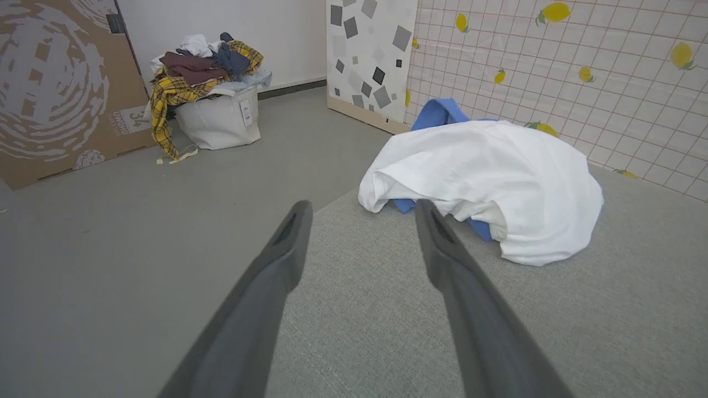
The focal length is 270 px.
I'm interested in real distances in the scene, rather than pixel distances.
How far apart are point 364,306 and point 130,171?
49.74 inches

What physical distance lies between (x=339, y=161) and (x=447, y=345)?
98.2 cm

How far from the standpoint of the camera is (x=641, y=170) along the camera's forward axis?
734mm

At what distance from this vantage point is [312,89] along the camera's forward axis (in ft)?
6.636

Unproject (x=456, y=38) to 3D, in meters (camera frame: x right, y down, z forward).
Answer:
(0.373, -0.540, 0.957)

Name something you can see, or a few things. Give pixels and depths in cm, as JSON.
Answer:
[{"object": "patterned cardboard panel", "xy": [55, 88], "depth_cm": 89.2}, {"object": "garment", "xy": [493, 171], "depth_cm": 26.5}, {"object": "pale laundry bag", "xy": [218, 118], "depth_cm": 111.2}]

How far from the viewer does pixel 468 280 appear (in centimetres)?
7.3

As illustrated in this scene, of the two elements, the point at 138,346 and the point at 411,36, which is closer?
the point at 138,346

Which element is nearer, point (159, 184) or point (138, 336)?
point (138, 336)

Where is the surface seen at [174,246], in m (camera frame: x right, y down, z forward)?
(-0.505, 0.166, 0.759)

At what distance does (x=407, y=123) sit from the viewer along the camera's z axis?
1.260 m

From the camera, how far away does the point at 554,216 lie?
257mm

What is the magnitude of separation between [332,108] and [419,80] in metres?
0.626

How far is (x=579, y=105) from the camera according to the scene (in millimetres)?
785

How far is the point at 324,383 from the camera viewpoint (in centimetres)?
19.3

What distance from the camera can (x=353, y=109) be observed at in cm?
147.8

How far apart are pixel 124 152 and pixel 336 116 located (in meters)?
1.035

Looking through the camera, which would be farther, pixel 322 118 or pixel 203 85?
pixel 322 118
